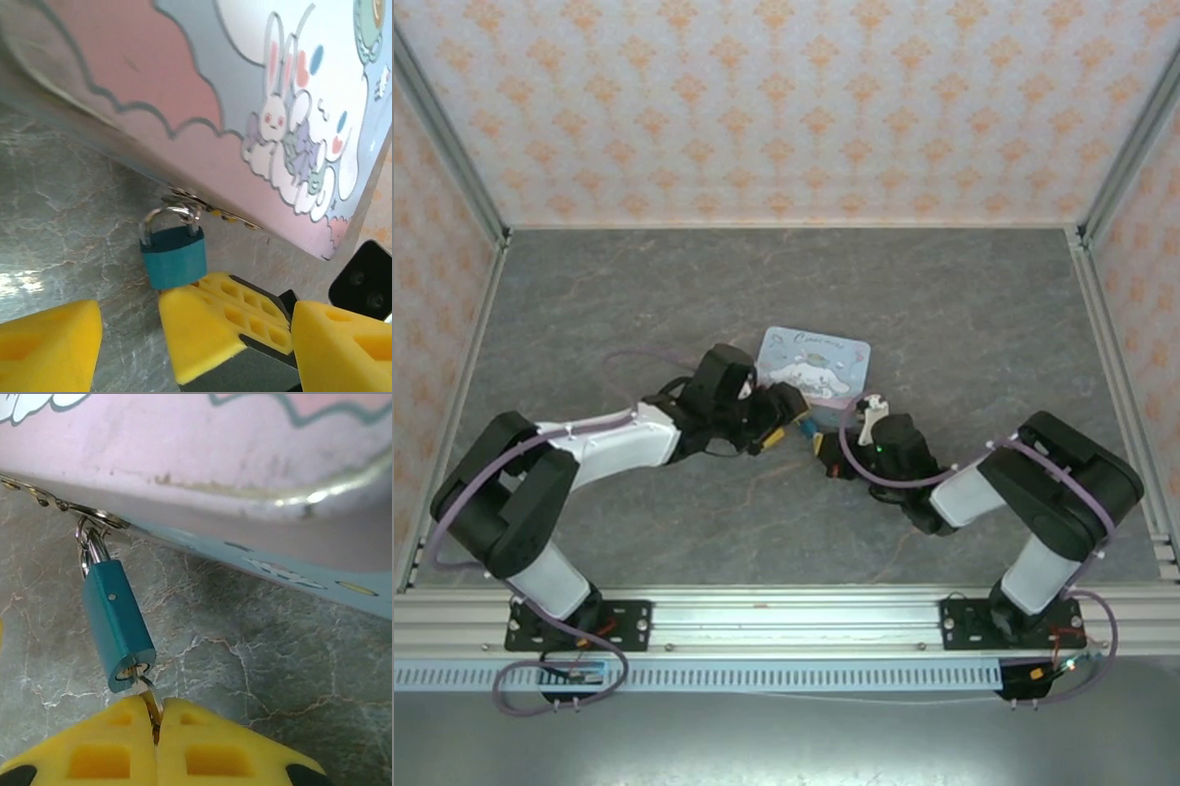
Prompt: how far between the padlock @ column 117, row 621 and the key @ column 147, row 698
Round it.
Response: 2 cm

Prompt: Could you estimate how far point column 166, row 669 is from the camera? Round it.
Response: 13 cm

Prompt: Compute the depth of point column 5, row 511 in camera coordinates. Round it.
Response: 26 cm

